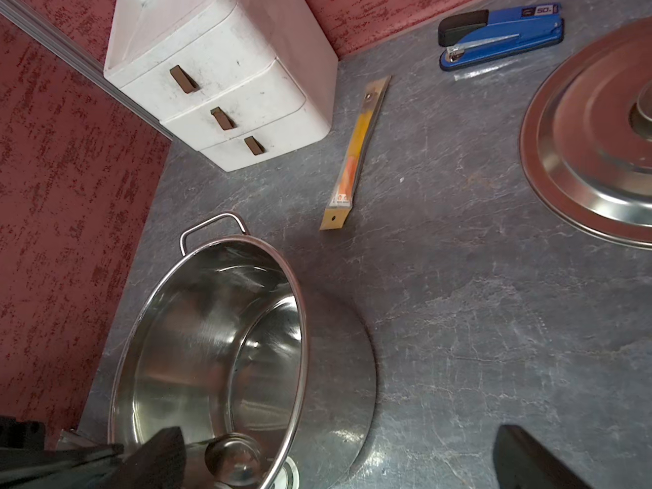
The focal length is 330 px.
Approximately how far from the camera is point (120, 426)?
1.166 ft

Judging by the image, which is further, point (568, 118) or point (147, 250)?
point (147, 250)

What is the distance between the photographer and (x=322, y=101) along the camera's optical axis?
0.58m

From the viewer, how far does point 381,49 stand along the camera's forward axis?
1.979 ft

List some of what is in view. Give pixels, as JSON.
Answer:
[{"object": "spoon", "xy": [232, 459]}]

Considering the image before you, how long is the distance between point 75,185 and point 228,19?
565mm

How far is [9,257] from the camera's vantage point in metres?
0.65

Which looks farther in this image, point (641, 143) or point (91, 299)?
point (91, 299)

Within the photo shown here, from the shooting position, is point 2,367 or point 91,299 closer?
point 2,367

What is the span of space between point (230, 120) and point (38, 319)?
547 millimetres

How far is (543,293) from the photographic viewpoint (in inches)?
13.20

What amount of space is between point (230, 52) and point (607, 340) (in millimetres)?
532

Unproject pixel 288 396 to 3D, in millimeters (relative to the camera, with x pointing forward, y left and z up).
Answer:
(437, 49, -190)

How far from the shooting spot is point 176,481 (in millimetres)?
92

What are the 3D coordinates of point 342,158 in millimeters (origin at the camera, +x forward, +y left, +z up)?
(556, -28, 132)

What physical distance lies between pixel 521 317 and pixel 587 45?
329 mm

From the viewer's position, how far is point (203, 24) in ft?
1.42

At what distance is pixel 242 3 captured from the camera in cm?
42.7
